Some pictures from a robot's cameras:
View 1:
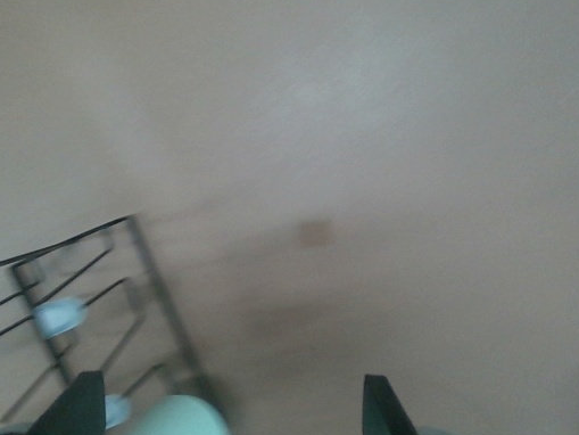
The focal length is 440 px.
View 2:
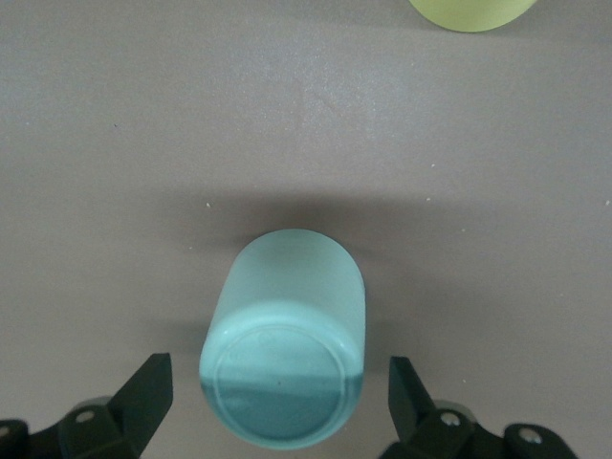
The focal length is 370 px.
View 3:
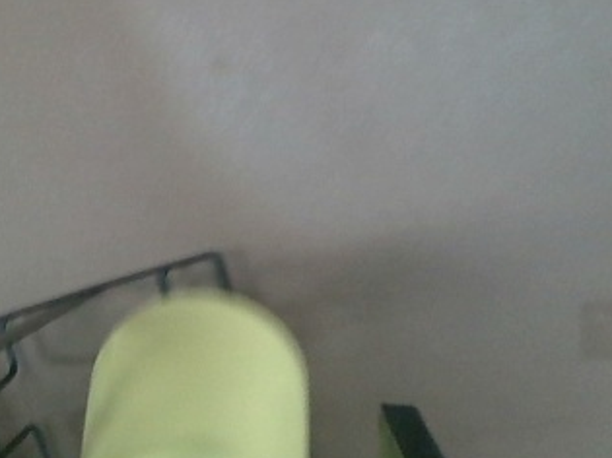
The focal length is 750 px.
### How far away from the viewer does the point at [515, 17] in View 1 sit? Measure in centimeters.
36.9 centimeters

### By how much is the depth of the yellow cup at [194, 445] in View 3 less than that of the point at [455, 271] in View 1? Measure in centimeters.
22.4 centimeters

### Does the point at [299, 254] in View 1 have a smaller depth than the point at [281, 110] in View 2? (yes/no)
no

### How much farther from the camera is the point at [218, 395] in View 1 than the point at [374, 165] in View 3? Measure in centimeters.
8.7 centimeters

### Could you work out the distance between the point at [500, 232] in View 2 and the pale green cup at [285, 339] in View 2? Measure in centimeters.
13.4 centimeters

